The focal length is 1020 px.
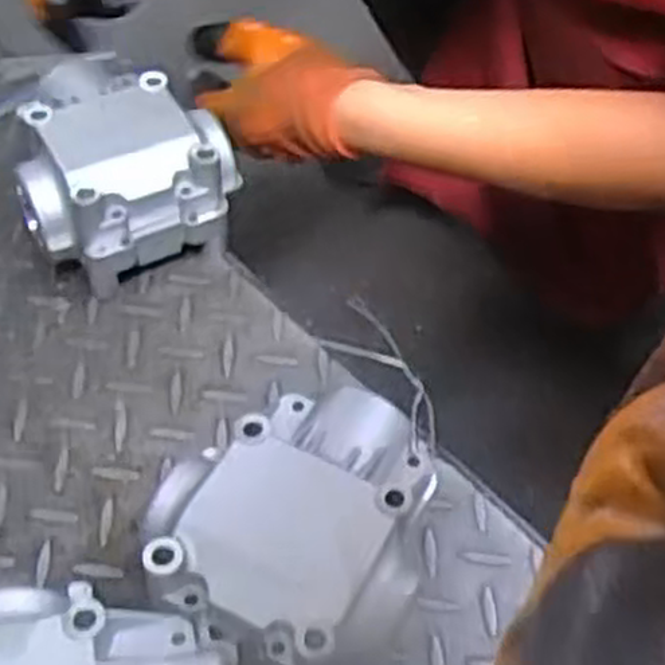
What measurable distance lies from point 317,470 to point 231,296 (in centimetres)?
19.9

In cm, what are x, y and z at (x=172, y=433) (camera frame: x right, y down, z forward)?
(-9.6, 6.1, 61.1)

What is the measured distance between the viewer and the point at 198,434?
61.2 cm

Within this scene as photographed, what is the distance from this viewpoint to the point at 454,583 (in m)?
0.56

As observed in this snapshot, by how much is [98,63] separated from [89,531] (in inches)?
13.19

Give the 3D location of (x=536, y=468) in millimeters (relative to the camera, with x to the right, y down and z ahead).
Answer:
(189, 126, 947)

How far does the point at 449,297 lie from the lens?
40.36 inches

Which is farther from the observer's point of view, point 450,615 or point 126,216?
point 126,216

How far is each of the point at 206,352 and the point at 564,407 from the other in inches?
18.34

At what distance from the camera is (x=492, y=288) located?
103.9 centimetres

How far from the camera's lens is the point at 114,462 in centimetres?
59.7

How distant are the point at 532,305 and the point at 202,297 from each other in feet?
1.56

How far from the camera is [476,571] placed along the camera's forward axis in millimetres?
567

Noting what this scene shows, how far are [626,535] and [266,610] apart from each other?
0.964ft

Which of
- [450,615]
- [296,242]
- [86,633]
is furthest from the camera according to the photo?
[296,242]

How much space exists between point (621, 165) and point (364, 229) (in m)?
0.44

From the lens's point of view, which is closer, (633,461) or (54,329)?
(633,461)

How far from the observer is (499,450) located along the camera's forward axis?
3.131 feet

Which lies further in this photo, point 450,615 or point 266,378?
point 266,378

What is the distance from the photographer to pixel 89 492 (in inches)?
23.02

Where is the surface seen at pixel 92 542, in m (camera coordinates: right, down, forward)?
(-0.134, 0.117, 0.567)

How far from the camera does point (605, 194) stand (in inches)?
25.93

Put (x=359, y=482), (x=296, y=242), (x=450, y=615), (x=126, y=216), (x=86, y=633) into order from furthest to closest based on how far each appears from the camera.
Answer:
(x=296, y=242), (x=126, y=216), (x=450, y=615), (x=359, y=482), (x=86, y=633)
